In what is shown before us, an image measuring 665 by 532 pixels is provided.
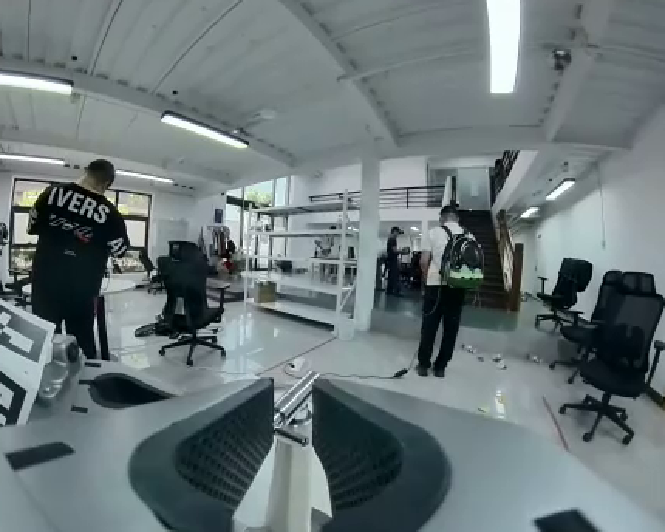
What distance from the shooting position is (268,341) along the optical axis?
2.883 meters

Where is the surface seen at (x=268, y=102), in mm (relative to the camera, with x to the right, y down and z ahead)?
(-725, -1991, 2407)

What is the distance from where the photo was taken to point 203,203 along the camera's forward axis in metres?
5.209

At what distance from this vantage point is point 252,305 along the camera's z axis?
4.313 meters

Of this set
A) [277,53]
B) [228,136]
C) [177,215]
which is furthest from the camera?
[177,215]

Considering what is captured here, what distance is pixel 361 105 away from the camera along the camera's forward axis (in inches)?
88.53

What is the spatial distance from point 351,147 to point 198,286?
3091 mm

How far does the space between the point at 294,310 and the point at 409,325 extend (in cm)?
188.2

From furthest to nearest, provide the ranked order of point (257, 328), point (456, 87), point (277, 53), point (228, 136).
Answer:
point (257, 328)
point (228, 136)
point (456, 87)
point (277, 53)

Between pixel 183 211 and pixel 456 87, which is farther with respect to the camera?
pixel 183 211

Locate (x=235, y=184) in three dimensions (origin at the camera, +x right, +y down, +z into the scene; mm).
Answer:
(-2043, -1756, 4562)

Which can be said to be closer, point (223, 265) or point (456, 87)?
point (456, 87)

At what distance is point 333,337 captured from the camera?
126.97 inches

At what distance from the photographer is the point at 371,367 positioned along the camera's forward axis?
248.3cm

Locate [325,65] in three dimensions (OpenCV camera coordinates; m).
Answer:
(-0.004, -1.759, 1.682)

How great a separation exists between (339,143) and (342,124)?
1.882 feet

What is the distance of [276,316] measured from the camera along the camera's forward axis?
3880 millimetres

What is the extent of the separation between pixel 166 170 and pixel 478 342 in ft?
20.650

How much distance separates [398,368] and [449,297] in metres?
0.953

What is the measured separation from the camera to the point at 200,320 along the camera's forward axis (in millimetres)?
2000

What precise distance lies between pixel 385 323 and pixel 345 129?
3062 mm

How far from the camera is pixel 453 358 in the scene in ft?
8.974

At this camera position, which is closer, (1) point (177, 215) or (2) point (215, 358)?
(2) point (215, 358)
